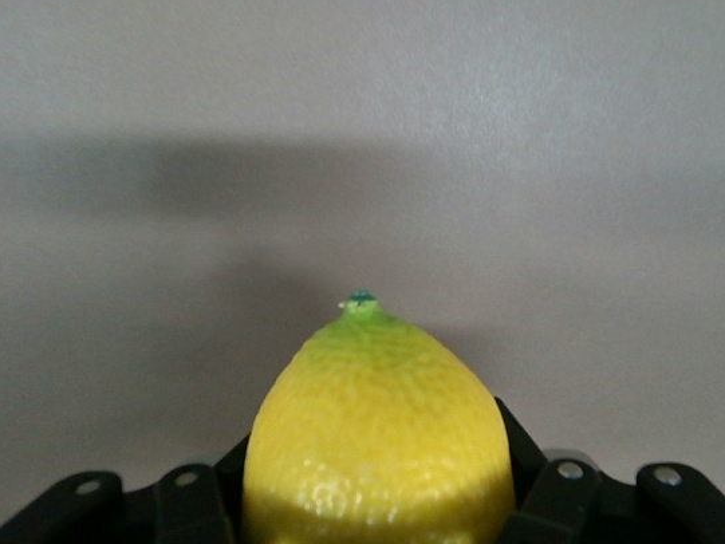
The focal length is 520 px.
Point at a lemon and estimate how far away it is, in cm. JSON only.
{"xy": [377, 446], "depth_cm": 9.3}
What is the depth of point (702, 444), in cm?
23.8
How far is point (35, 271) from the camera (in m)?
0.197
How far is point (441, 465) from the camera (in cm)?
9.4
